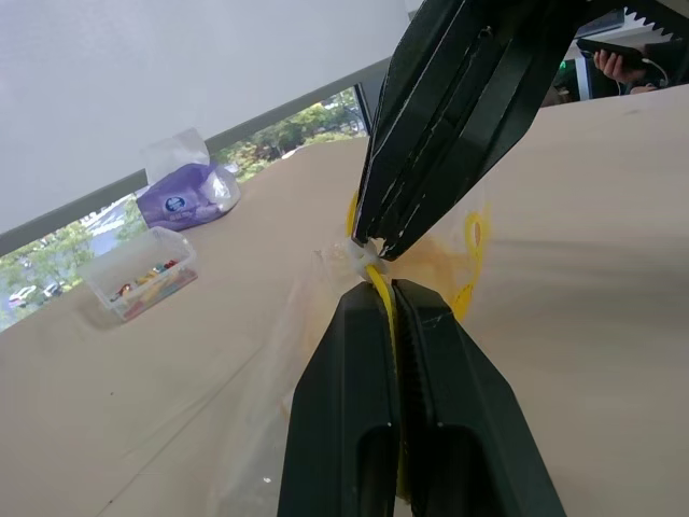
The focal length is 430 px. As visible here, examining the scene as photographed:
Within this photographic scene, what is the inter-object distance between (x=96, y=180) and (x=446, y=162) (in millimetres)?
762

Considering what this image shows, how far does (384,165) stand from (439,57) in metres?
0.026

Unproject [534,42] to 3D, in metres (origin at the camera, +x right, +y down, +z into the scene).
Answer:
(0.042, -0.049, 0.095)

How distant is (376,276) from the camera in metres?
0.086

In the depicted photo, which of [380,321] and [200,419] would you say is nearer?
[380,321]

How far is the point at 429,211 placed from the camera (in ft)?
0.306

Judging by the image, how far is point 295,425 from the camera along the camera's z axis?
6.4 cm

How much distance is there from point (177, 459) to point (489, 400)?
9.41 inches

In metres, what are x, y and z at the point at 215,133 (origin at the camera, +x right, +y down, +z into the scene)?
(-0.248, -0.244, 0.816)

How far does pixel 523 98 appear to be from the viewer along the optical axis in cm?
9.6

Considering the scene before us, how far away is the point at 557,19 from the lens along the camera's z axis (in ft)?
0.309

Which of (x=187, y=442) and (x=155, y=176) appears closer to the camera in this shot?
(x=187, y=442)

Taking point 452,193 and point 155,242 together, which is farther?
point 155,242

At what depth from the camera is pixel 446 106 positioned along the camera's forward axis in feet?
0.302

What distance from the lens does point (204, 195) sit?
655 mm

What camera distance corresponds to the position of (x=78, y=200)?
708mm

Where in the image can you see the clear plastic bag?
[323, 323]

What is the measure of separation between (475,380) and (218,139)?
2.803 feet
